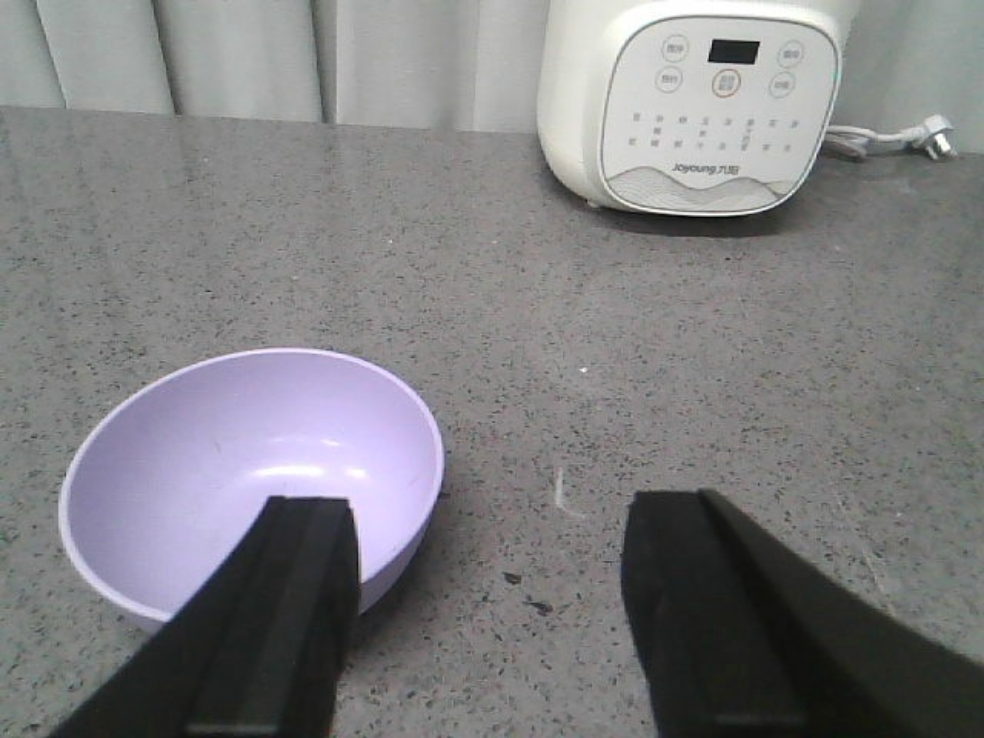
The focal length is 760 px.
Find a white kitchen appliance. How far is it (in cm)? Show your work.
Location: (681, 106)
Endpoints: (538, 108), (831, 108)
Span in the image = 831 - 538 = 293 px
Real span: about 20.4 cm
Depth = focal length * real span / span in the image = 760 * 20.4 / 293 = 52.9 cm
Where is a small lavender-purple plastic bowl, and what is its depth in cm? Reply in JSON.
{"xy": [172, 477], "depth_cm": 31.7}
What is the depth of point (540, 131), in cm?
60.1
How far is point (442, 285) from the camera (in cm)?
49.0
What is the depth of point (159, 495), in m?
0.309
